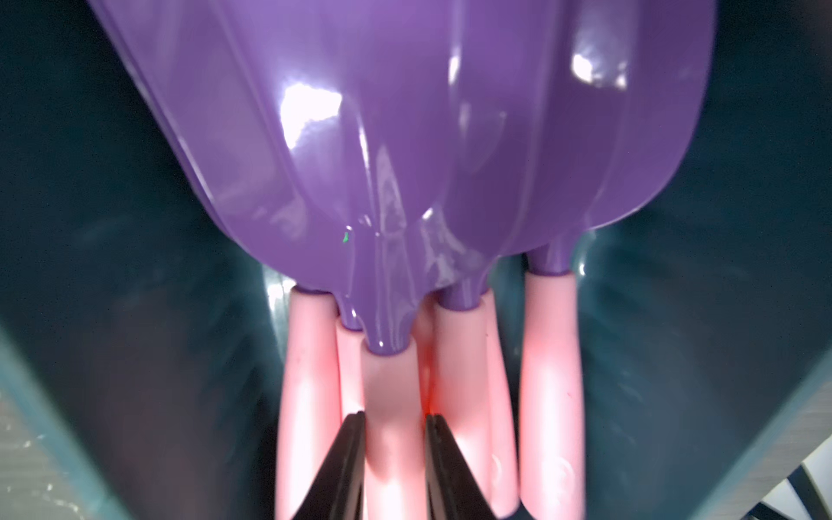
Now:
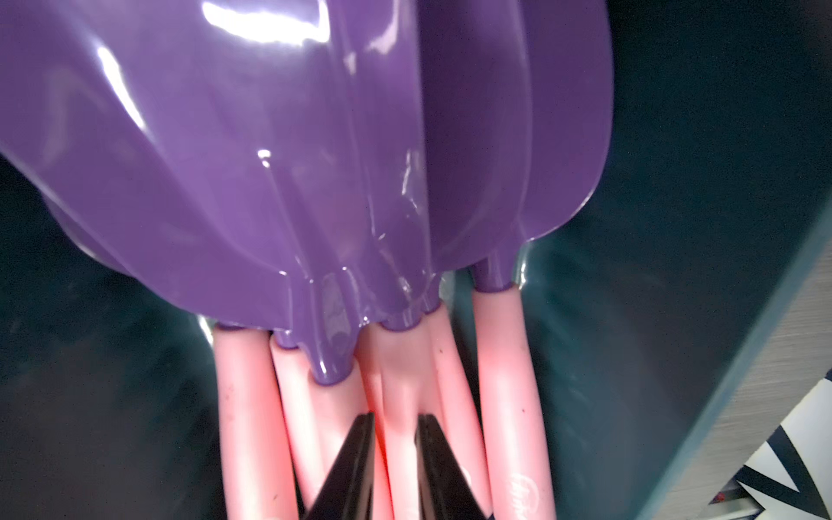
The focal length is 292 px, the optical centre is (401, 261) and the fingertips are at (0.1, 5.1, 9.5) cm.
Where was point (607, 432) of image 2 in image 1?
[659, 430]
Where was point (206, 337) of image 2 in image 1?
[266, 294]
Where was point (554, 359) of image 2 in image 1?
[602, 356]
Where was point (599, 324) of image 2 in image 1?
[661, 320]
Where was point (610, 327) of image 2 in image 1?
[675, 323]
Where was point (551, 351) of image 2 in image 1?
[600, 347]
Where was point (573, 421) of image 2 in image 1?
[619, 418]
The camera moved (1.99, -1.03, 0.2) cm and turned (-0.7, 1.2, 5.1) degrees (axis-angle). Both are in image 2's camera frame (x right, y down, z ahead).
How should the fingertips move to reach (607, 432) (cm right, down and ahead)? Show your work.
Match in image 1: (659, 430)
Lens distortion: small
Corrected for the turn = (659, 430) rotated by (0.7, -1.2, -5.1) degrees = (660, 400)
Parallax in x = 660 - 607 = 53 px
Pixels from centre = 660 - 401 = 259 px
Depth = (focal length * move right - pixels from centre * move ahead) / parallax = (292 * 1.99 - 259 * 0.2) / 53 = (581.08 - 51.8) / 53 = 529.28 / 53 = 10.0 cm
Right of the camera ≈ 7.1 cm
Down from the camera ≈ 5.5 cm
Offset = (right, down, depth) - fingertips = (7.1, 5.5, 10.0) - (0.1, 5.1, 9.5) = (7.0, 0.4, 0.5) cm
Between the fingers? no
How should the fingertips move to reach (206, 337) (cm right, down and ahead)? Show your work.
Match in image 1: (266, 294)
Lens distortion: small
Corrected for the turn = (266, 294) rotated by (0.7, -1.2, -5.1) degrees = (262, 303)
Parallax in x = 262 - 206 = 56 px
Pixels from centre = 262 - 401 = -139 px
Depth = (focal length * move right - pixels from centre * move ahead) / parallax = (292 * 1.99 - (-139) * 0.2) / 56 = (581.08 - (-27.8)) / 56 = 608.88 / 56 = 10.9 cm
Right of the camera ≈ -7.3 cm
Down from the camera ≈ 2.6 cm
Offset = (right, down, depth) - fingertips = (-7.3, 2.6, 10.9) - (0.1, 5.1, 9.5) = (-7.4, -2.5, 1.4) cm
Between the fingers? no
